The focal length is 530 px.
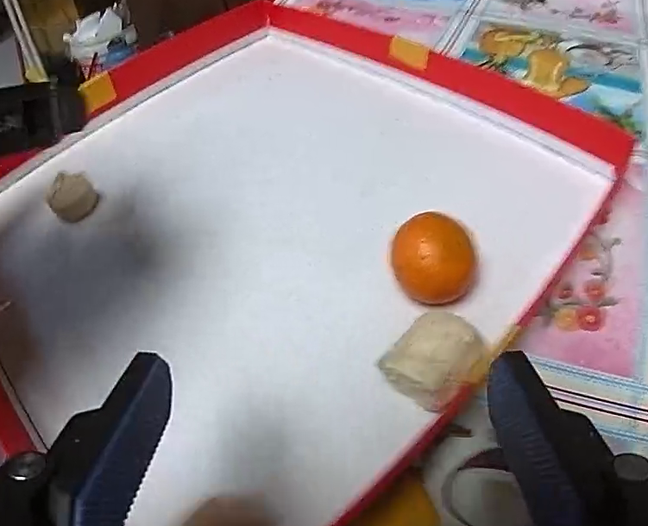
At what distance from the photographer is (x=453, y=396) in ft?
0.446

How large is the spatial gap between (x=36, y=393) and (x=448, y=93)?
23.4 cm

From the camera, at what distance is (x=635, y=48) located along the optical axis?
0.301m

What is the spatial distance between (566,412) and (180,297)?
145 millimetres

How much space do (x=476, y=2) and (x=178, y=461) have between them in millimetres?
380

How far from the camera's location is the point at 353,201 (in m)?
0.219

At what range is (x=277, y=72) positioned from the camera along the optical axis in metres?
0.298

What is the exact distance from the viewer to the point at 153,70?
0.945ft

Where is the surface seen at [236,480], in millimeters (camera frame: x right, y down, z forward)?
(-26, 65, 148)

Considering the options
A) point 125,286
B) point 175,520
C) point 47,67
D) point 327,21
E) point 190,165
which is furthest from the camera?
point 47,67

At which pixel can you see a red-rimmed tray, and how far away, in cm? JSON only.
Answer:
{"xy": [468, 77], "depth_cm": 24.4}

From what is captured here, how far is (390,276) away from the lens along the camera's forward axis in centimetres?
19.1

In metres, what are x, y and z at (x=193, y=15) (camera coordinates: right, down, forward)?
(-0.371, -0.695, 1.354)

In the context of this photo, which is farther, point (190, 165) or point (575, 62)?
point (575, 62)

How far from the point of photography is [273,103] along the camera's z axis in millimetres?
275

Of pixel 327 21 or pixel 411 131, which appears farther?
pixel 327 21

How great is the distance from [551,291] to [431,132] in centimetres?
10.6

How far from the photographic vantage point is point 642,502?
64 mm
